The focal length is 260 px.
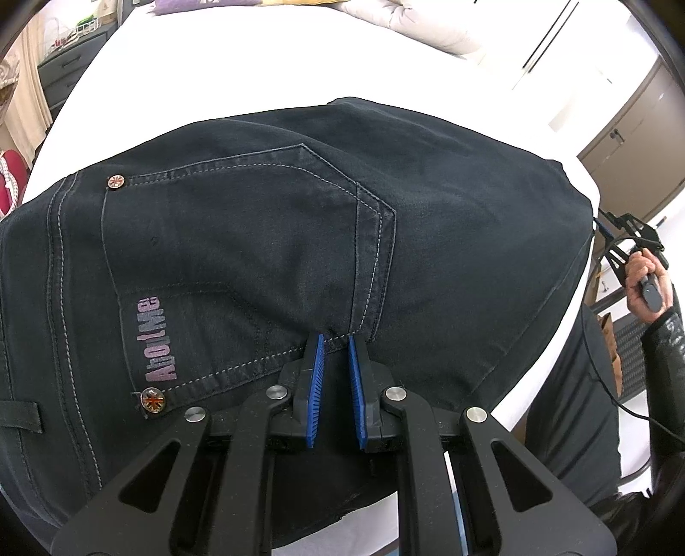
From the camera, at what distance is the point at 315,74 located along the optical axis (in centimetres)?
30.4

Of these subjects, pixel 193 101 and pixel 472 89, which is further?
pixel 472 89

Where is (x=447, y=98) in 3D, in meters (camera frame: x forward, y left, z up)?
(0.418, -0.228, 0.363)

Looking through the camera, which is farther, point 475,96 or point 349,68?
point 475,96

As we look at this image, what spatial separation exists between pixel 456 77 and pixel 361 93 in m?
0.527

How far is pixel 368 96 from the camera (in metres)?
0.304

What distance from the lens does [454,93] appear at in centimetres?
45.7

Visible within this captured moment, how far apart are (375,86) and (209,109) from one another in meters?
0.261

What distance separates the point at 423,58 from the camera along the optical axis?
1.831 feet

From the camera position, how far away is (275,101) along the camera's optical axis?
24.1cm

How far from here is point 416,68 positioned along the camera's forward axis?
18.50 inches

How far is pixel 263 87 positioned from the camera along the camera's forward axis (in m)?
0.252

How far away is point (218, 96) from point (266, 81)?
0.244 ft

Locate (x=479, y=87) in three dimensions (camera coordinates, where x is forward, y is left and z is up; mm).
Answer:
(604, -468, 616)

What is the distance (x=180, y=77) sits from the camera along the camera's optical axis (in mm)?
231

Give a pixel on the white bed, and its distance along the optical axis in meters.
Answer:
[240,64], 0.274 meters

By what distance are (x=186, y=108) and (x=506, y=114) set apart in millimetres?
800

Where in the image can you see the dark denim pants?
[266,257]

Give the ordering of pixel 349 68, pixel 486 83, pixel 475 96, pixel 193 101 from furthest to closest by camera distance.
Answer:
pixel 486 83 > pixel 475 96 > pixel 349 68 > pixel 193 101
